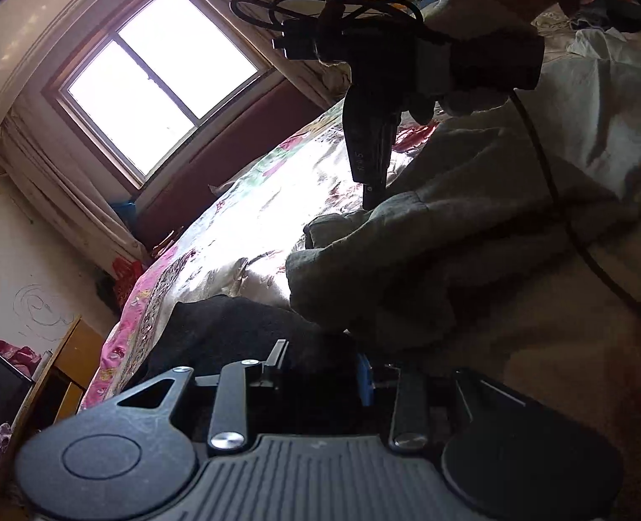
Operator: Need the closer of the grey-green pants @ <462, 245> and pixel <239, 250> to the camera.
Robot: The grey-green pants @ <462, 245>
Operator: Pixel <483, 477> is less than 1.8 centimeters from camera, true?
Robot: No
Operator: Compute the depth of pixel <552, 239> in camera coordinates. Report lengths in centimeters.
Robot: 13.5 centimeters
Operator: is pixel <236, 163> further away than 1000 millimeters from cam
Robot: Yes
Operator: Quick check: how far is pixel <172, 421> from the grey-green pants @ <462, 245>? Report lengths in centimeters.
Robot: 14.2 centimeters
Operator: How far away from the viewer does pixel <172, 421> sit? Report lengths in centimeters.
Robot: 6.4 centimeters
